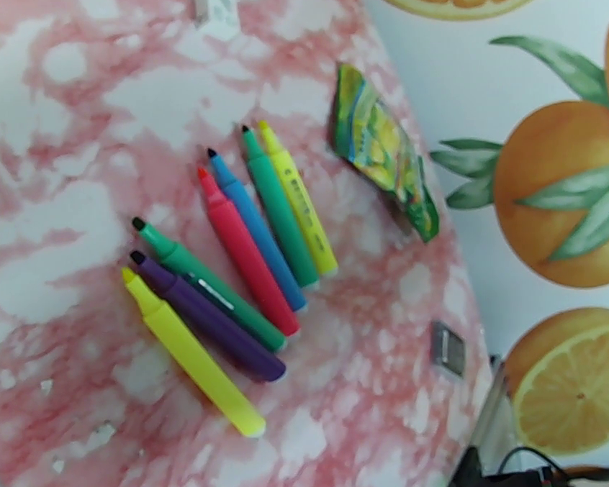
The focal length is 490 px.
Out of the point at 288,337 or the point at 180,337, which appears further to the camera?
the point at 288,337

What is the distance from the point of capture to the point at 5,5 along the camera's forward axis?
0.660 feet

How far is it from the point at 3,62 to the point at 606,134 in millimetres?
663

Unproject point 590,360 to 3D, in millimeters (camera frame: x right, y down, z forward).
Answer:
(454, 172, 645)

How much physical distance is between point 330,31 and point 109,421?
440mm

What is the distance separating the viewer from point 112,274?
8.98 inches

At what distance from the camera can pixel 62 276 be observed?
0.676 ft

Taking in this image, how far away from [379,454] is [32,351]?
0.30 metres

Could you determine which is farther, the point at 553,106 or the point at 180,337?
the point at 553,106

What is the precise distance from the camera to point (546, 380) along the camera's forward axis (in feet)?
2.27

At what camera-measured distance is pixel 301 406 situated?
31.7 cm

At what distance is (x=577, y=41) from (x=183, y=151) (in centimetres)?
55.2

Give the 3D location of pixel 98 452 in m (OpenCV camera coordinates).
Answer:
(-0.094, 0.097, 0.197)

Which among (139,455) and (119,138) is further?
(119,138)

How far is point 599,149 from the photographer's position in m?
0.56

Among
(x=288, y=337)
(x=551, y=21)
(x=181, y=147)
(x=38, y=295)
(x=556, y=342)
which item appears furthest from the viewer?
(x=556, y=342)

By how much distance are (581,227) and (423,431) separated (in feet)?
1.24

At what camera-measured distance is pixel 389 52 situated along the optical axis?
67.5 cm

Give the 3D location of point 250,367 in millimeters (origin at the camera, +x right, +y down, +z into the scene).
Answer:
(-30, 72, 277)

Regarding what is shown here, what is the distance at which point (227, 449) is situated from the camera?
0.846ft

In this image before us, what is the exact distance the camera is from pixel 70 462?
0.18 metres

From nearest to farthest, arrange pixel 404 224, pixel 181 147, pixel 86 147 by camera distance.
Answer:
1. pixel 86 147
2. pixel 181 147
3. pixel 404 224

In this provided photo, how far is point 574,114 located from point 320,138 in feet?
1.30
